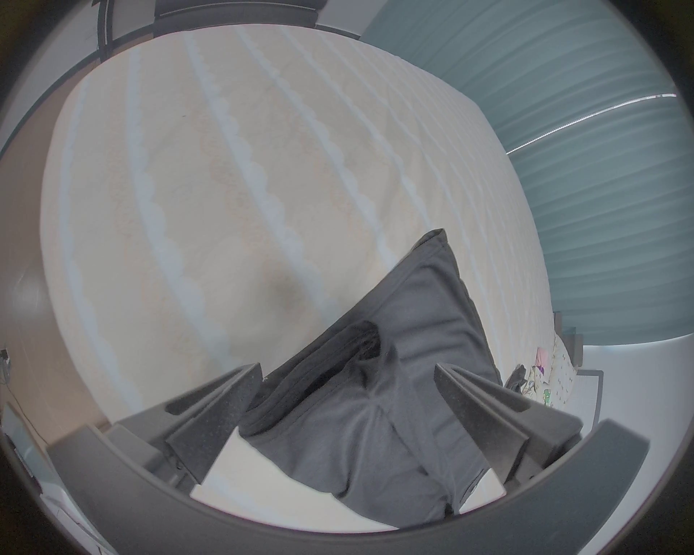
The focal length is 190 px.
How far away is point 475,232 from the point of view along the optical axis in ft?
0.88

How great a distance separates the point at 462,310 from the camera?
0.20m

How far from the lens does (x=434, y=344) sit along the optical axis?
6.96 inches

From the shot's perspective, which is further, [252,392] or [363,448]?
[363,448]

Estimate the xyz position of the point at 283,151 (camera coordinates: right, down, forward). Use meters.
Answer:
(-0.051, -0.104, 0.133)

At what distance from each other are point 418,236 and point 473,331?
14.6cm

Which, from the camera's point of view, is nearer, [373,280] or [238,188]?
[238,188]

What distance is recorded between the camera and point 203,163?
102 mm

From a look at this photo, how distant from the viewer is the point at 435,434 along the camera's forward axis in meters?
0.17

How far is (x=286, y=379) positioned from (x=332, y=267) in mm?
87

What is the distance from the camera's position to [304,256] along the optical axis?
0.13m

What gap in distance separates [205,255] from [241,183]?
57 millimetres

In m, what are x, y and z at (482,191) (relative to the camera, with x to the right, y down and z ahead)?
(0.285, -0.181, 0.319)

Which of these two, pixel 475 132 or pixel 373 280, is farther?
pixel 475 132

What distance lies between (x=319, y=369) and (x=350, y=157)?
18.8 cm

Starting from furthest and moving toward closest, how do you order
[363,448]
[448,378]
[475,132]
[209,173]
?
[475,132]
[363,448]
[209,173]
[448,378]

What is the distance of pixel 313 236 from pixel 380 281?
6.9 centimetres

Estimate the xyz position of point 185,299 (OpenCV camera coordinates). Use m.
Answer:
(-0.099, 0.013, 0.094)

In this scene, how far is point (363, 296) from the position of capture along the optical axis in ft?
0.50

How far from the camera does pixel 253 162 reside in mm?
121

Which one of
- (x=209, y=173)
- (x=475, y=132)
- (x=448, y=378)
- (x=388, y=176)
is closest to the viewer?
(x=448, y=378)

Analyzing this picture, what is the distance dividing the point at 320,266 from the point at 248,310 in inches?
2.34

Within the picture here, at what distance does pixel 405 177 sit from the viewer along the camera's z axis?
197 millimetres
